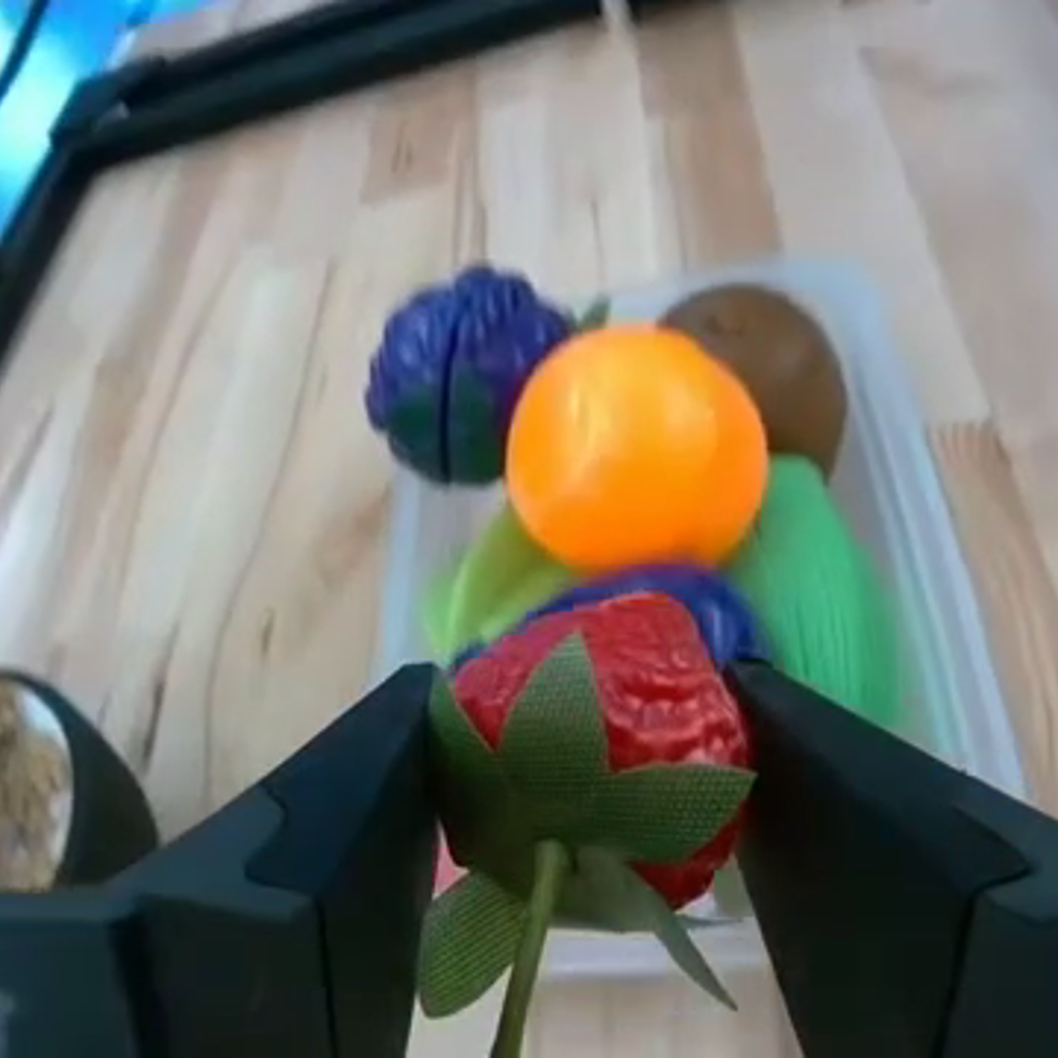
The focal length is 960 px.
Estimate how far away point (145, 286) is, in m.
0.456
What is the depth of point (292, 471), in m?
0.345
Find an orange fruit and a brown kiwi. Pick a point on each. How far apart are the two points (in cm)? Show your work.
Orange fruit: at (639, 436), depth: about 18.1 cm
Brown kiwi: at (745, 321), depth: about 22.1 cm
Gap across the image: about 4.4 cm
Depth gap = 22.1 - 18.1 = 4.0 cm
Total distance = sqrt(gap across the image^2 + depth gap^2) = sqrt(4.4^2 + 4.0^2) = 5.9 cm
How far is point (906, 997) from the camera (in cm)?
6.5
